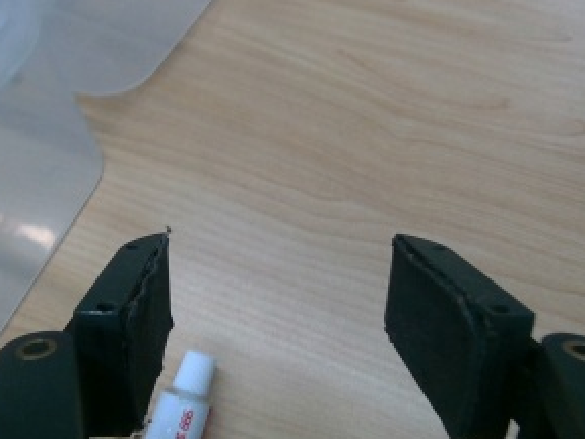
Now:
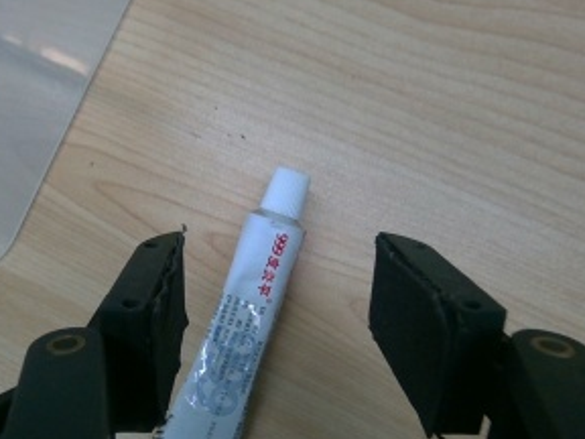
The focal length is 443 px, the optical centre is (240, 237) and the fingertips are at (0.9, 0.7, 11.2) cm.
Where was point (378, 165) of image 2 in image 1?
[278, 345]
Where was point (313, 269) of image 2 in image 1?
out of view
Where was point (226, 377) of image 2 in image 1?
out of view
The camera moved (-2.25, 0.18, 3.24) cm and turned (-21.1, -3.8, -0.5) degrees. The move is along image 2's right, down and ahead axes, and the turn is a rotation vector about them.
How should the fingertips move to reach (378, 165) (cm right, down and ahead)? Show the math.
Match in image 1: (278, 345)
Lens distortion: small
Without the rotation = (278, 345) rotated by (21.1, 3.8, 0.5) degrees = (307, 180)
Disparity in x = 307 - 378 = -71 px
Pixels from centre = 307 - 240 = 67 px
Depth = (focal length · move right - pixels from centre · move ahead) / disparity = (443 · (-2.25) - 67 · 3.24) / (-71) = (-996.75 - 217.08) / (-71) = -1213.83 / (-71) = 17.1 cm
Right of the camera = (x - centre x) · depth / focal length = (378 - 240) · 17.1 / 443 = 5.3 cm
Down from the camera = (y - centre y) · depth / focal length = (165 - 237) · 17.1 / 443 = -2.8 cm
From the fingertips = (right, down, depth) - fingertips = (5.3, -2.8, 17.1) - (0.9, 0.7, 11.2) = (4.4, -3.5, 5.9) cm
Between the fingers? no
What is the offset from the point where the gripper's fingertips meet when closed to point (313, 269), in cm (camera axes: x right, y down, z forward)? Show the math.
Match in image 1: out of view, so can't triangulate
Depth by eye ≈ 16.8 cm
Right of the camera = (x - centre x) · depth / focal length = (313 - 240) · 16.8 / 443 = 2.8 cm
Down from the camera = (y - centre y) · depth / focal length = (269 - 237) · 16.8 / 443 = 1.2 cm
From the fingertips = (right, down, depth) - fingertips = (2.8, 1.2, 16.8) - (0.9, 0.7, 11.2) = (1.9, 0.5, 5.6) cm
Between the fingers? no
